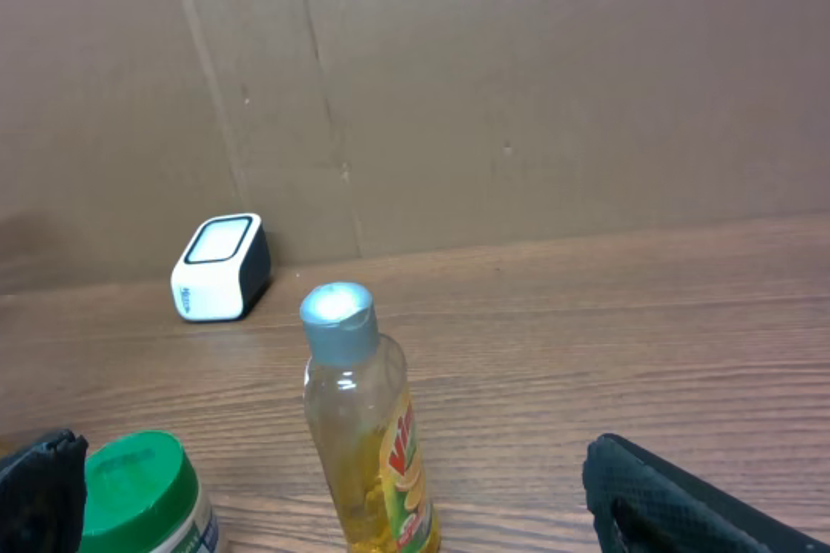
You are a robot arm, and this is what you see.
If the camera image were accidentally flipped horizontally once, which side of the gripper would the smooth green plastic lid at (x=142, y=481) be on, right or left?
right
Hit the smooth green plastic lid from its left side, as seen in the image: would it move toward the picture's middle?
yes
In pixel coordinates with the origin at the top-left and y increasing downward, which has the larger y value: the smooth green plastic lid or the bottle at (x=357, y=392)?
the smooth green plastic lid
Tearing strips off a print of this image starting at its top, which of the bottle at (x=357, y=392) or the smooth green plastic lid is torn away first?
the bottle
